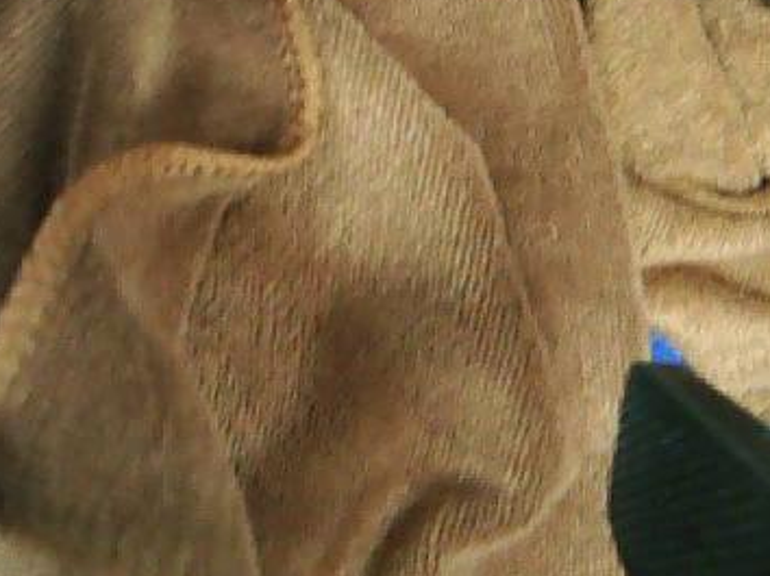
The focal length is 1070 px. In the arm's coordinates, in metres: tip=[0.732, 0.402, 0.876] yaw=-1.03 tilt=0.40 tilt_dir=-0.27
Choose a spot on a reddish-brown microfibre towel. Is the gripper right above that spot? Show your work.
Reddish-brown microfibre towel: pixel (272, 227)
Spot straight below the gripper: (190, 329)
Offset right in the image ≈ 0.013 m
Offset up in the image ≈ 0.016 m
Image right, in the arm's axes = (cos(yaw), sin(yaw)) = (cos(-1.03), sin(-1.03)) = (0.515, -0.857)
Image up, in the arm's axes = (-sin(yaw), cos(yaw)) = (0.857, 0.515)
Move = offset right × image right + offset up × image up = 0.013 × (0.515, -0.857) + 0.016 × (0.857, 0.515) = (0.020, -0.003) m
Goal = tip + move = (0.732, 0.402) + (0.020, -0.003) = (0.752, 0.399) m
Length of the move = √(0.020² + (-0.003)²) = 0.02022 m
Lined up (within 0.02 m)? 0.02022 ≥ 0.02, so no
